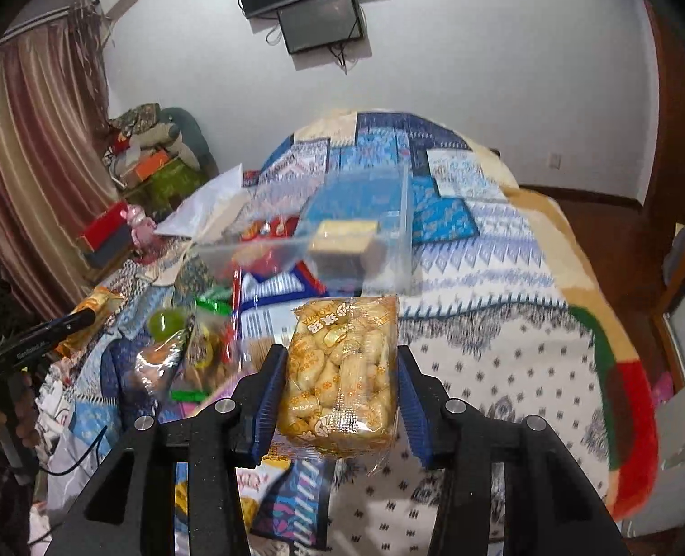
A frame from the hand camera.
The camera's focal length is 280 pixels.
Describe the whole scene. A bed with a patchwork-patterned cover fills much of a room with pale walls, a striped curtain on the left and a screen mounted high on the wall. A clear plastic bin and a pile of packaged items sit on the bed. In front, a black gripper with blue finger pads holds a wrapped snack, and part of another dark device shows at the left edge.
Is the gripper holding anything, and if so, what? It is holding a clear-wrapped block of what looks like a nutty, golden snack.
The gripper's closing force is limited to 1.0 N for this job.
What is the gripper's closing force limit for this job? 1.0 N
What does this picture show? A two-fingered gripper holds a clear-wrapped snack above a patterned bed with a clear plastic bin and other packaged items on it.
From the camera, how far is the tan block at [346, 239] in mm? Just the number. 255
What distance separates the point at [443, 332] from the camera in mm? Just the number. 231
